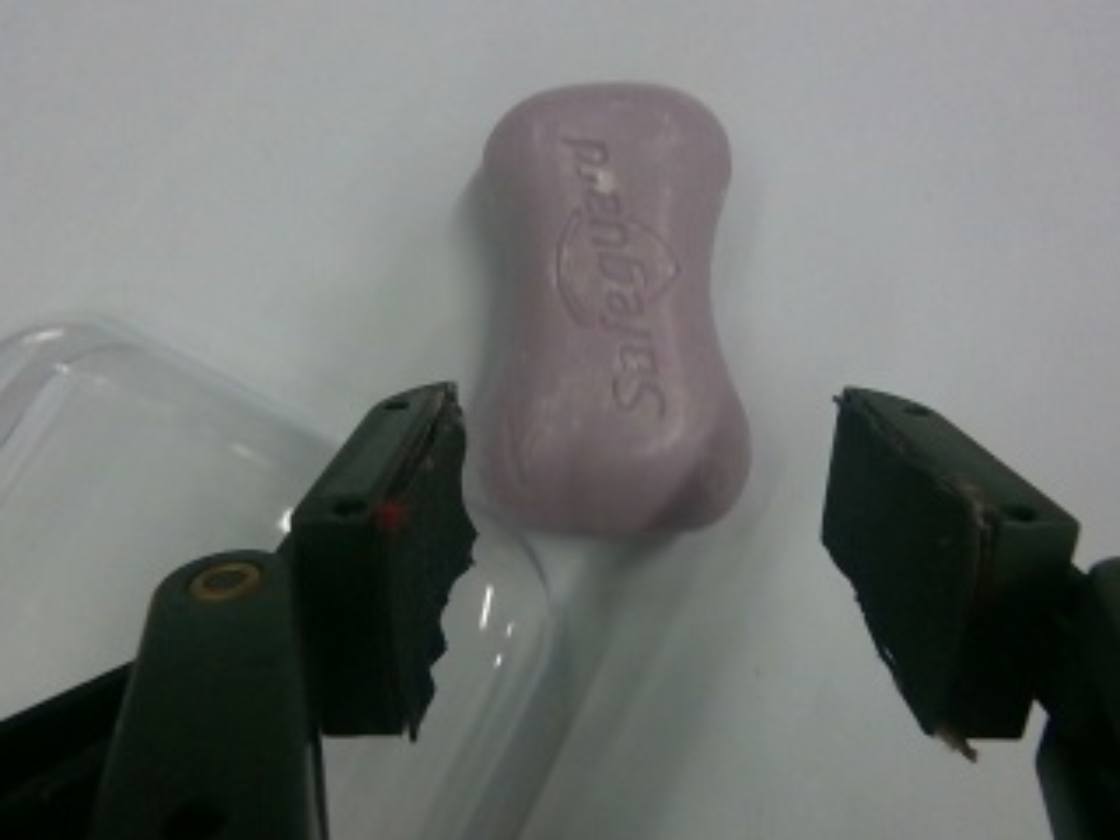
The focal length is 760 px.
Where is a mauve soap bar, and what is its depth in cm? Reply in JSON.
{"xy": [617, 330], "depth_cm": 13.4}
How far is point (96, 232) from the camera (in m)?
0.178
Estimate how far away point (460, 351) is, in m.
0.168
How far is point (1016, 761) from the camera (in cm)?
14.4
